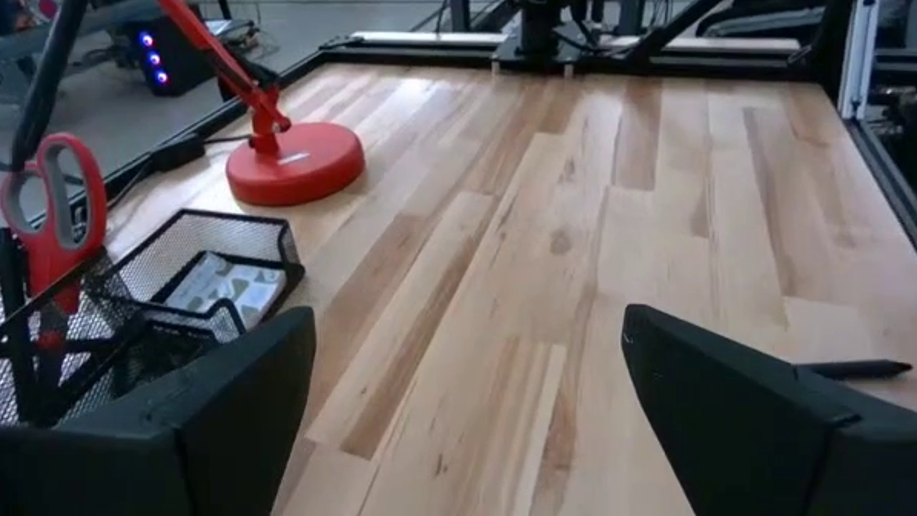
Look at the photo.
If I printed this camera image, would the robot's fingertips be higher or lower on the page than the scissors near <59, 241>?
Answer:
lower
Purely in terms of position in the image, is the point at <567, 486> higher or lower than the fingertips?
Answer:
lower
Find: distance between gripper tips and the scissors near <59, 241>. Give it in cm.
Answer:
28.1 cm
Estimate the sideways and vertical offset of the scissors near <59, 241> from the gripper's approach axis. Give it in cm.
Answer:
left 22.3 cm; down 3.9 cm
